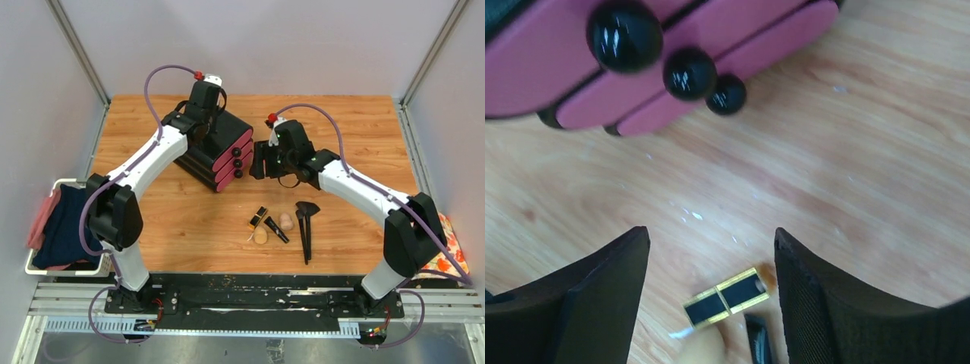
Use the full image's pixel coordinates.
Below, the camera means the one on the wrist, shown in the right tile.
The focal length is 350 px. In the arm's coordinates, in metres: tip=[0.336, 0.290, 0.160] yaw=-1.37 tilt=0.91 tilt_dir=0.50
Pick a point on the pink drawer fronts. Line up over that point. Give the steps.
Pink drawer fronts: at (535, 69)
Spot straight below the gripper: (776, 212)
Error right in the picture ≈ -0.077 m
Error up in the picture ≈ 0.074 m
Picture right, in the arm's axes = (cos(yaw), sin(yaw)) = (cos(-1.37), sin(-1.37)) = (0.199, -0.980)
Picture up, in the arm's axes = (-sin(yaw), cos(yaw)) = (0.980, 0.199)
Move = error right × picture right + error up × picture up = -0.077 × (0.199, -0.980) + 0.074 × (0.980, 0.199) = (0.057, 0.090) m
Target = tip + move = (0.336, 0.290) + (0.057, 0.090) = (0.393, 0.380) m
Length of the move = √(0.057² + 0.090²) = 0.107 m
Already lined up (within 0.02 m)? 0.107 ≥ 0.02, so no
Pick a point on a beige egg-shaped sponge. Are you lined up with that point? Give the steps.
Beige egg-shaped sponge: at (702, 358)
Spot straight below the gripper: (776, 212)
Error right in the picture ≈ -0.053 m
Error up in the picture ≈ -0.116 m
Picture right, in the arm's axes = (cos(yaw), sin(yaw)) = (cos(-1.37), sin(-1.37)) = (0.199, -0.980)
Picture up, in the arm's axes = (-sin(yaw), cos(yaw)) = (0.980, 0.199)
Move = error right × picture right + error up × picture up = -0.053 × (0.199, -0.980) + (-0.116) × (0.980, 0.199) = (-0.124, 0.029) m
Target = tip + move = (0.336, 0.290) + (-0.124, 0.029) = (0.212, 0.319) m
Length of the move = √((-0.124)² + 0.029²) = 0.127 m
Lined up (within 0.02 m)? 0.127 ≥ 0.02, so no
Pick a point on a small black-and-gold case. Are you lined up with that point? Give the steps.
Small black-and-gold case: at (727, 297)
Spot straight below the gripper: (776, 212)
Error right in the picture ≈ -0.035 m
Error up in the picture ≈ -0.066 m
Picture right, in the arm's axes = (cos(yaw), sin(yaw)) = (cos(-1.37), sin(-1.37)) = (0.199, -0.980)
Picture up, in the arm's axes = (-sin(yaw), cos(yaw)) = (0.980, 0.199)
Move = error right × picture right + error up × picture up = -0.035 × (0.199, -0.980) + (-0.066) × (0.980, 0.199) = (-0.072, 0.021) m
Target = tip + move = (0.336, 0.290) + (-0.072, 0.021) = (0.264, 0.311) m
Length of the move = √((-0.072)² + 0.021²) = 0.075 m
Lined up (within 0.02 m)? 0.075 ≥ 0.02, so no
